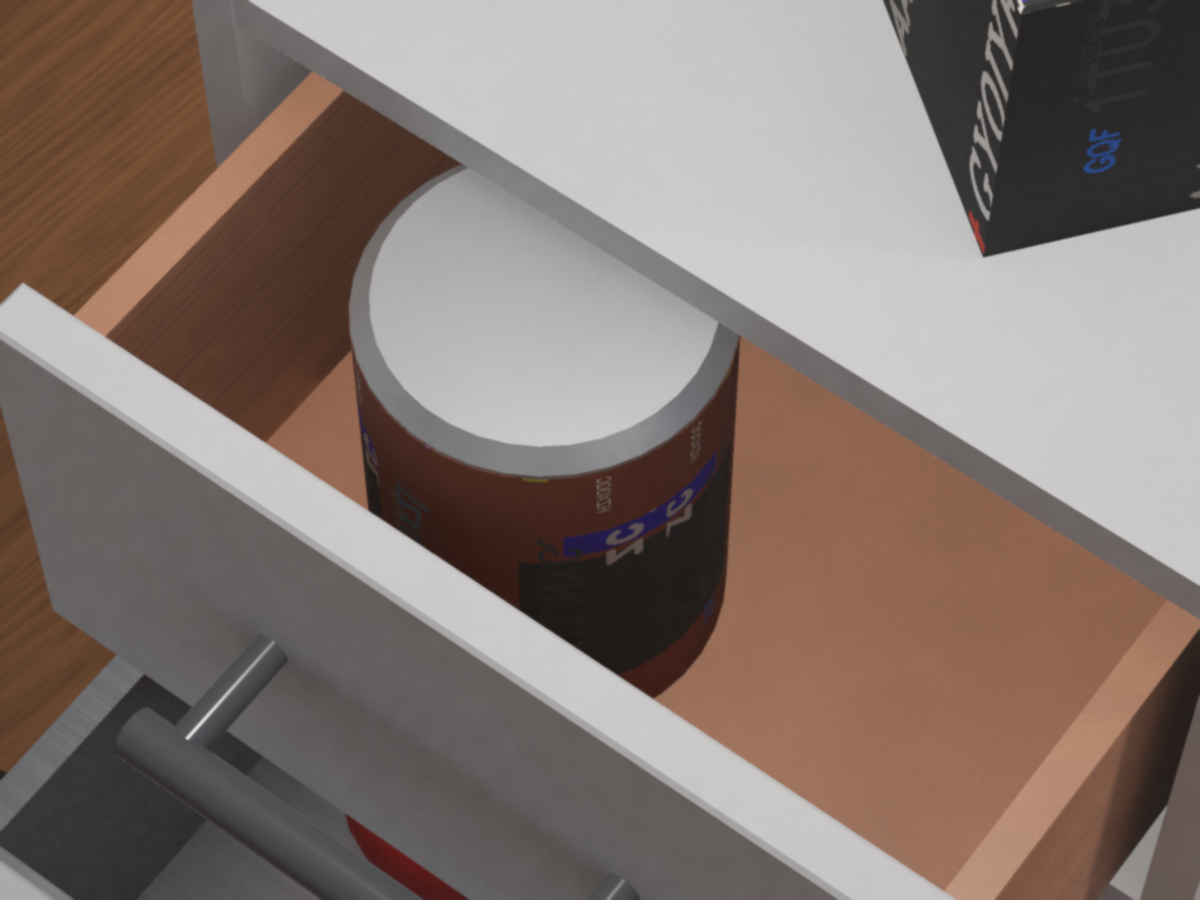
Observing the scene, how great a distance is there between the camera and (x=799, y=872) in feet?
2.13

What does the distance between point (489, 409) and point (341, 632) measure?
0.165 ft

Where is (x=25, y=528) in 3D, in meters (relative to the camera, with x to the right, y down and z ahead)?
(-0.192, 0.026, 1.266)

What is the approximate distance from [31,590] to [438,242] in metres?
0.56

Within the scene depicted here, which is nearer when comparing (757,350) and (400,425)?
(400,425)

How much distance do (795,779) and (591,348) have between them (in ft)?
0.40

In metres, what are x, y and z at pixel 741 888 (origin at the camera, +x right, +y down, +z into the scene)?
(0.025, 0.078, 0.672)

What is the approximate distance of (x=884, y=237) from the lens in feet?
2.30

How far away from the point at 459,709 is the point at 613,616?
0.06 m

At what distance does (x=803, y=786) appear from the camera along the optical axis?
78.1 cm

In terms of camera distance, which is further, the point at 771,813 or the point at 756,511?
the point at 756,511

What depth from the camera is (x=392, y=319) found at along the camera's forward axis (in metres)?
0.71

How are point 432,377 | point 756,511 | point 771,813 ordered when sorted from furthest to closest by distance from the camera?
point 756,511 → point 432,377 → point 771,813

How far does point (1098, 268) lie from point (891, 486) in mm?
130

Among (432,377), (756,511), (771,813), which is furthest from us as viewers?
(756,511)

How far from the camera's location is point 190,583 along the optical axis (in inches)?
29.04

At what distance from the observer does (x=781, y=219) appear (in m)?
0.70

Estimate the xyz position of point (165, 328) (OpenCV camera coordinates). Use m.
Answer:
(-0.086, -0.024, 0.752)

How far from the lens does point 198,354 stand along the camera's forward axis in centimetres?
77.1

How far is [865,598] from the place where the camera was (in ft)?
2.64

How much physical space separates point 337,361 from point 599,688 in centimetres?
18.5

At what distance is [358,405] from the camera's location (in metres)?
0.73

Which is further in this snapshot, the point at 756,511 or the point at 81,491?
the point at 756,511
